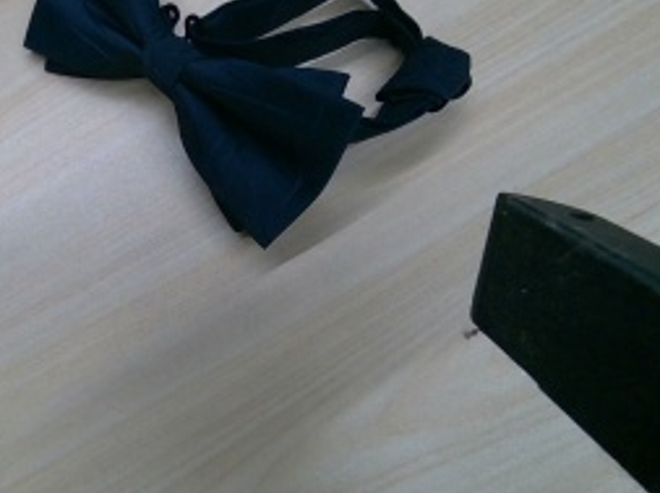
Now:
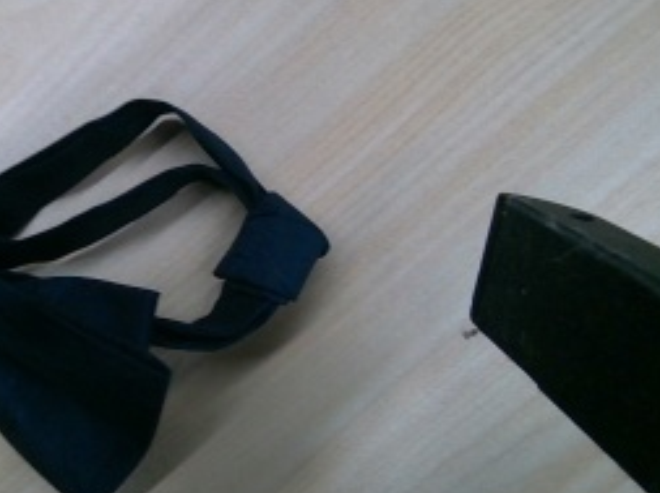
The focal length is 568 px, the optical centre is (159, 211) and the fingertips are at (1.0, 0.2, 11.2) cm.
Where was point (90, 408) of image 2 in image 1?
[280, 158]
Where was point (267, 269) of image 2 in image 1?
[428, 78]
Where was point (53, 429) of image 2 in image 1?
[249, 171]
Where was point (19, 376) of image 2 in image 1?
[228, 129]
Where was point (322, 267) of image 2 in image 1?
[458, 107]
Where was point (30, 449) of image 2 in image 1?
[222, 189]
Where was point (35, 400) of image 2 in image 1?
[238, 149]
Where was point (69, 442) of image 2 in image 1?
[259, 182]
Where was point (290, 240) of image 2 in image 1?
[448, 61]
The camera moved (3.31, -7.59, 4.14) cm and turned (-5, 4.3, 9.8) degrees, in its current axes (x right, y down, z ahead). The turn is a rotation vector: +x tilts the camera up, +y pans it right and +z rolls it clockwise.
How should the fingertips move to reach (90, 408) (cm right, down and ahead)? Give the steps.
Match in image 1: (280, 158)
Lens distortion: small
With the camera's turn undone = (280, 158) rotated by (5, -4.3, -9.8) degrees = (223, 92)
Disparity in y = 92 - 408 = -316 px
Pixels from centre = 92 - 211 = -119 px
Depth = (focal length * move down - pixels from centre * move ahead) / disparity = (568 * (-7.59) - (-119) * 4.14) / (-316) = (-4311.12 - (-492.66)) / (-316) = -3818.46 / (-316) = 12.1 cm
Right of the camera = (x - centre x) * depth / focal length = (90 - 159) * 12.1 / 568 = -1.5 cm
Down from the camera = (y - centre y) * depth / focal length = (408 - 211) * 12.1 / 568 = 4.2 cm
From the fingertips = (right, down, depth) - fingertips = (-1.5, 4.2, 12.1) - (1.0, 0.2, 11.2) = (-2.5, 4.0, 0.9) cm
Between the fingers? no
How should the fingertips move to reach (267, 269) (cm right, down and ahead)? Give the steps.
Match in image 1: (428, 78)
Lens distortion: small
With the camera's turn undone = (428, 78) rotated by (5, -4.3, -9.8) degrees = (354, -11)
Disparity in y = -11 - 269 = -280 px
Pixels from centre = -11 - 211 = -222 px
Depth = (focal length * move down - pixels from centre * move ahead) / disparity = (568 * (-7.59) - (-222) * 4.14) / (-280) = (-4311.12 - (-919.08)) / (-280) = -3392.04 / (-280) = 12.1 cm
Right of the camera = (x - centre x) * depth / focal length = (267 - 159) * 12.1 / 568 = 2.3 cm
Down from the camera = (y - centre y) * depth / focal length = (269 - 211) * 12.1 / 568 = 1.2 cm
From the fingertips = (right, down, depth) - fingertips = (2.3, 1.2, 12.1) - (1.0, 0.2, 11.2) = (1.3, 1.0, 0.9) cm
Between the fingers? maybe
